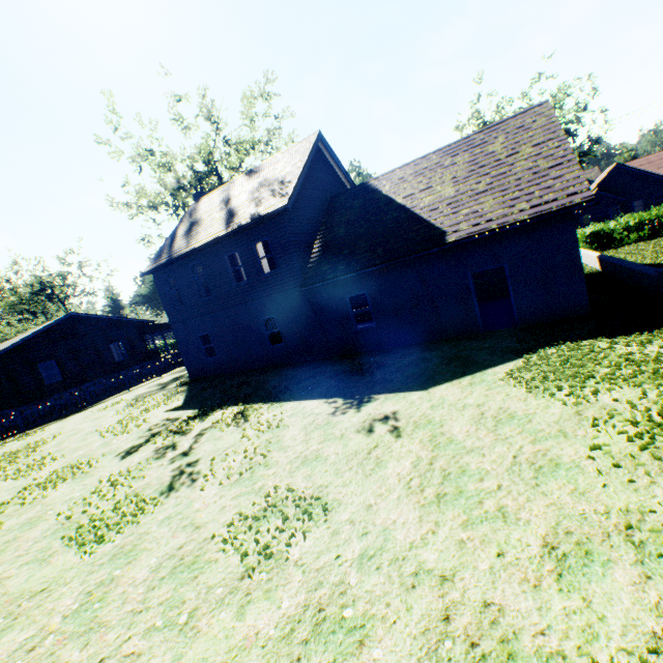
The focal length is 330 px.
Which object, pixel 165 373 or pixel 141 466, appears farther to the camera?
pixel 165 373

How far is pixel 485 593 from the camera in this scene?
3152mm

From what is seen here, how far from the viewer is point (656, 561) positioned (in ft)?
9.82

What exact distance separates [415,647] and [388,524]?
1.48m

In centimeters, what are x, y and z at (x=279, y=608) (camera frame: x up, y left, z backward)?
(-302, 57, -361)

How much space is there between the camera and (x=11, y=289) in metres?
53.9

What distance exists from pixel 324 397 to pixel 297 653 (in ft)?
23.0

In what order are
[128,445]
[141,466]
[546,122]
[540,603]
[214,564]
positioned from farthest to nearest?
[546,122], [128,445], [141,466], [214,564], [540,603]

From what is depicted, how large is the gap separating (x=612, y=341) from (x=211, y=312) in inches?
667

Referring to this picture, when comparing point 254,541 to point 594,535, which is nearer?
point 594,535

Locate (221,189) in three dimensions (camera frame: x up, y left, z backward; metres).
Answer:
(9.44, 7.31, -21.97)

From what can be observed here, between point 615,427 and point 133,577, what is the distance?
7.37m

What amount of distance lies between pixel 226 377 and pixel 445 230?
42.4 feet

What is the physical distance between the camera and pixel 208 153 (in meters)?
29.3

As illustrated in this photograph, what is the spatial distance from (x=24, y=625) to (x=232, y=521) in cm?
282

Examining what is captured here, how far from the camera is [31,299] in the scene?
6044cm

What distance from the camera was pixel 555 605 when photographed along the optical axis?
2885 mm

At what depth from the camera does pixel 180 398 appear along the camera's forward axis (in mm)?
15898

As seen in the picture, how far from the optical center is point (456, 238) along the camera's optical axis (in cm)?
1140

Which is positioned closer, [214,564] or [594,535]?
[594,535]

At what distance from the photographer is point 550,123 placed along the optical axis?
1241cm

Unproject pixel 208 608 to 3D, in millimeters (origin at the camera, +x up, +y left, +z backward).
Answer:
(-3231, 1431, -3865)

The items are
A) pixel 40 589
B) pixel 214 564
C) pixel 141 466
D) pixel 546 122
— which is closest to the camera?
pixel 214 564
